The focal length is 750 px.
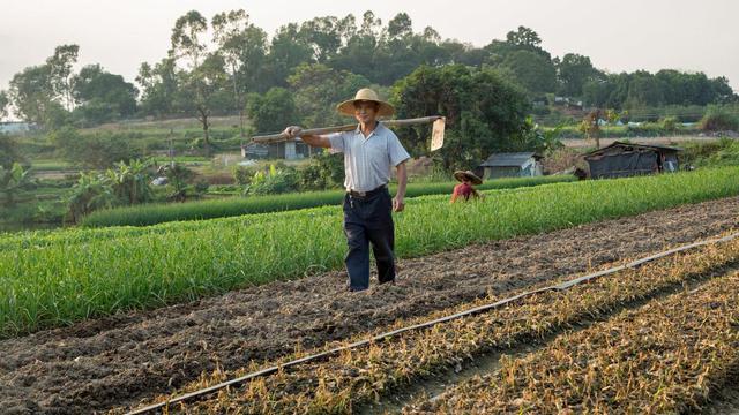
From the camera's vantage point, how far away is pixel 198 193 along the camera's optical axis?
29.9 m

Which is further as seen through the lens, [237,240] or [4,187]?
[4,187]

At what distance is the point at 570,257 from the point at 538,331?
335 cm

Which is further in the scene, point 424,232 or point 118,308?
point 424,232

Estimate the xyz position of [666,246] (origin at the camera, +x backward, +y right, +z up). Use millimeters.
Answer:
(-8461, 3357, -437)

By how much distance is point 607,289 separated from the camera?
5.71 m

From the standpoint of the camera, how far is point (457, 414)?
3238 mm

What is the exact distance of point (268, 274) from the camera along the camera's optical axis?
6953 millimetres

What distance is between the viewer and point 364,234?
587 centimetres

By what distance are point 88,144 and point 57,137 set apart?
7.02 feet

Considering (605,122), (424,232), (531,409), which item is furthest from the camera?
(605,122)

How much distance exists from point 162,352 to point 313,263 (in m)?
3.17

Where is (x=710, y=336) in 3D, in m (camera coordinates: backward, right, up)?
(-4.28, 1.95, -0.74)

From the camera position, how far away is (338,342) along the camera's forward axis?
4.44 m

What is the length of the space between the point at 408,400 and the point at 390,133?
8.63 ft

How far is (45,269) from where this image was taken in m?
5.96

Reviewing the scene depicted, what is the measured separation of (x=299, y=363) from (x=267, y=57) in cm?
7378

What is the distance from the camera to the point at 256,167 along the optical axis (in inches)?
1512

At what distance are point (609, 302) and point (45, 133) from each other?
53.4 m

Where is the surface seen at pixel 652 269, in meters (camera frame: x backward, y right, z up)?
(-6.64, 2.51, -0.55)

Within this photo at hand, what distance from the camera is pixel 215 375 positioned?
382cm

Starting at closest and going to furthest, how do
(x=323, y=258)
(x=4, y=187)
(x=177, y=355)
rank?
1. (x=177, y=355)
2. (x=323, y=258)
3. (x=4, y=187)
